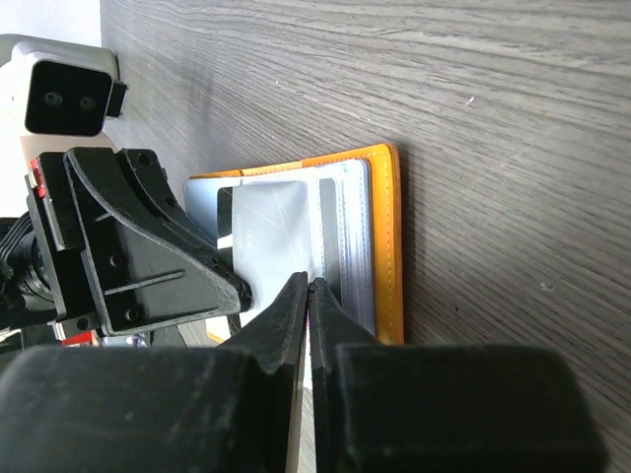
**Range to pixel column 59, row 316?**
19.7 centimetres

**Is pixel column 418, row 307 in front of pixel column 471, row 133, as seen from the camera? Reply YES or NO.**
NO

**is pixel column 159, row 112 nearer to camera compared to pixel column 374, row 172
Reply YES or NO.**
NO

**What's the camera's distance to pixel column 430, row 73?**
11.7 centimetres

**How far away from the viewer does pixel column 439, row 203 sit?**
11.9 centimetres

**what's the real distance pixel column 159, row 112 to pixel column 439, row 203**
31.2 centimetres

